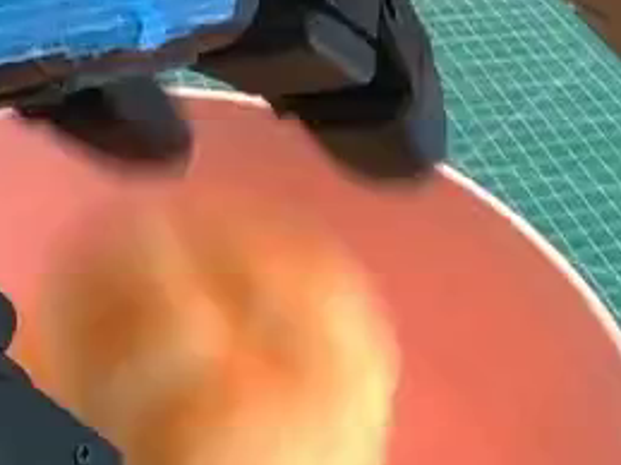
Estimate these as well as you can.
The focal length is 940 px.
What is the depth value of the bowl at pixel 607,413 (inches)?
8.1 inches

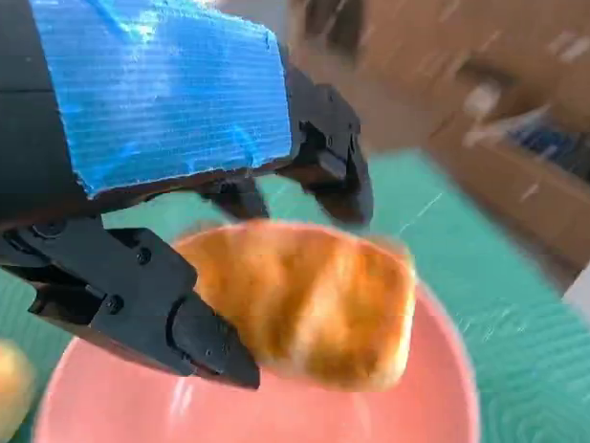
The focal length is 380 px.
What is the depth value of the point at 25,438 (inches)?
9.3 inches

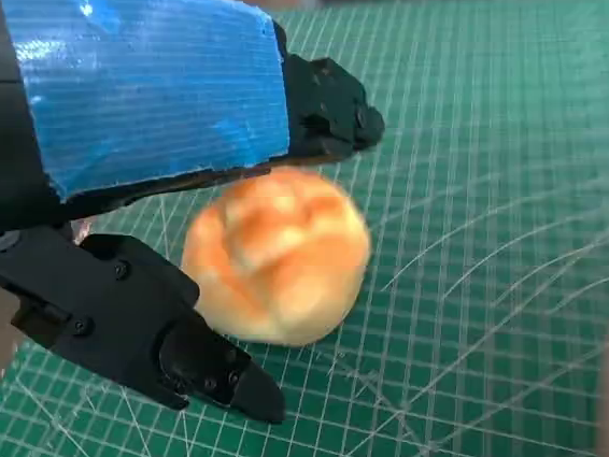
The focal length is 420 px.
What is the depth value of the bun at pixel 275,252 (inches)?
5.8 inches

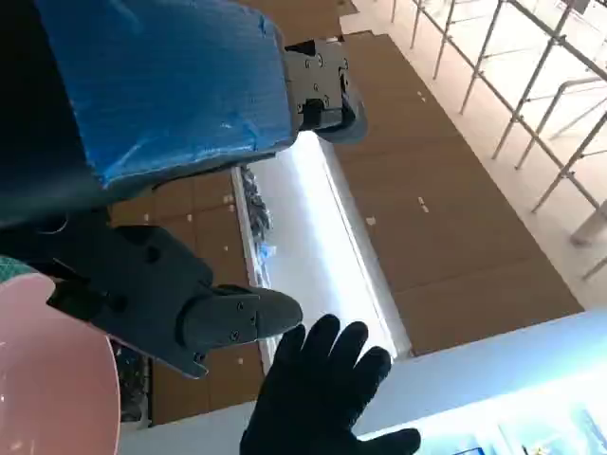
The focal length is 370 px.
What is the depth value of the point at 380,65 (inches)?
99.7 inches

